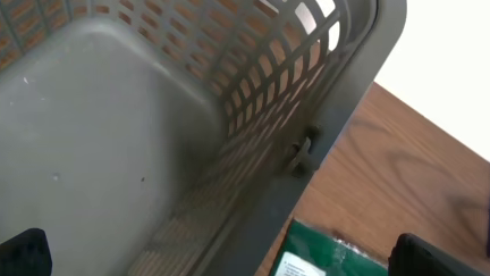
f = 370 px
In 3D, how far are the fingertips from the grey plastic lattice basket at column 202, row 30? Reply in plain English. From the end effector fingertips to the grey plastic lattice basket at column 202, row 30 it is 32.1 cm.
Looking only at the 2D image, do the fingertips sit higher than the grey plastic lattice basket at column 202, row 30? No.
